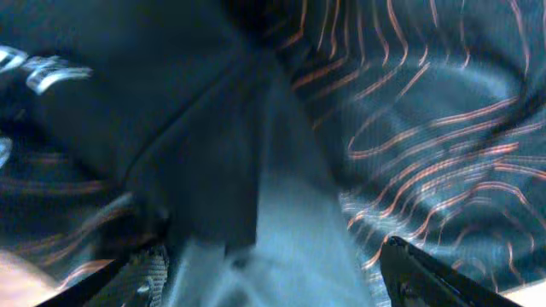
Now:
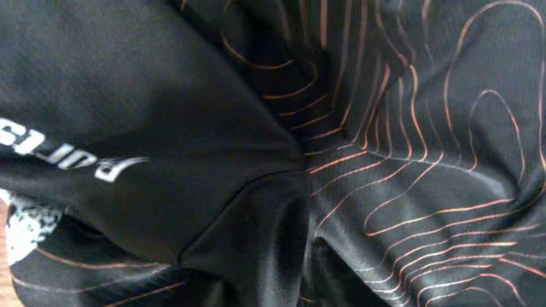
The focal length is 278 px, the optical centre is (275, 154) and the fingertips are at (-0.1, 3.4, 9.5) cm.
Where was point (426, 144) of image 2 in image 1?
[406, 44]
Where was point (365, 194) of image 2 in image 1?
[347, 115]
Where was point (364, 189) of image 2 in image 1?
[345, 109]
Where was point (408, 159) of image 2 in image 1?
[385, 62]
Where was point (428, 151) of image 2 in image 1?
[409, 50]
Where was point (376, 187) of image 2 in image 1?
[359, 104]
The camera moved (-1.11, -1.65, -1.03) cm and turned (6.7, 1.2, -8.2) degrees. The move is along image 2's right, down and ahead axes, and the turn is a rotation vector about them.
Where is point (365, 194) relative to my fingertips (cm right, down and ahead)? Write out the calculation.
Same point in image 1: (347, 115)
Lens distortion: small
Corrected for the turn = (347, 115) rotated by (-6.7, -1.2, 8.2) degrees = (343, 158)
Shift in y = 158 - 194 = -36 px
Pixels from centre = 158 - 154 = 4 px
Depth = (focal length · move down - pixels from centre · move ahead) / shift = (278 · (-1.65) - 4 · (-1.03)) / (-36) = (-458.7 - (-4.12)) / (-36) = -454.58 / (-36) = 12.6 cm
Right of the camera = (x - centre x) · depth / focal length = (365 - 275) · 12.6 / 278 = 4.1 cm
Down from the camera = (y - centre y) · depth / focal length = (194 - 154) · 12.6 / 278 = 1.8 cm
From the fingertips = (right, down, depth) - fingertips = (4.1, 1.8, 12.6) - (-0.1, 3.4, 9.5) = (4.2, -1.6, 3.1) cm
Is that point where the fingertips would close? no
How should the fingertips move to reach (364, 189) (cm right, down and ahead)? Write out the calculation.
Same point in image 1: (345, 109)
Lens distortion: small
Corrected for the turn = (345, 109) rotated by (-6.7, -1.2, 8.2) degrees = (342, 152)
Shift in y = 152 - 189 = -37 px
Pixels from centre = 152 - 154 = -2 px
Depth = (focal length · move down - pixels from centre · move ahead) / shift = (278 · (-1.65) - (-2) · (-1.03)) / (-37) = (-458.7 - 2.06) / (-37) = -460.76 / (-37) = 12.5 cm
Right of the camera = (x - centre x) · depth / focal length = (364 - 275) · 12.5 / 278 = 4.0 cm
Down from the camera = (y - centre y) · depth / focal length = (189 - 154) · 12.5 / 278 = 1.6 cm
From the fingertips = (right, down, depth) - fingertips = (4.0, 1.6, 12.5) - (-0.1, 3.4, 9.5) = (4.1, -1.8, 3.0) cm
Is that point where the fingertips would close? no
